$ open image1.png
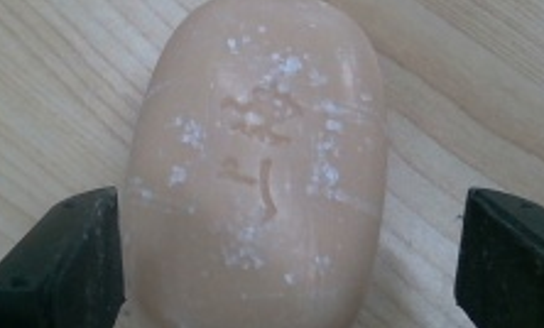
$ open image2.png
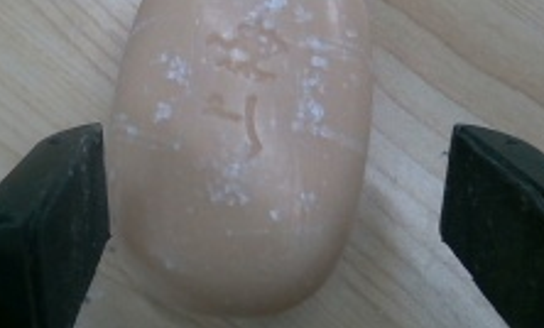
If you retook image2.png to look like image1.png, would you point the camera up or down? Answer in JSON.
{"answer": "up"}
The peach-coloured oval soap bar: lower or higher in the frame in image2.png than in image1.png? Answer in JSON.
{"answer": "higher"}
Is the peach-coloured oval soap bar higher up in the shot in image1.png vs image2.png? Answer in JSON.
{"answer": "no"}
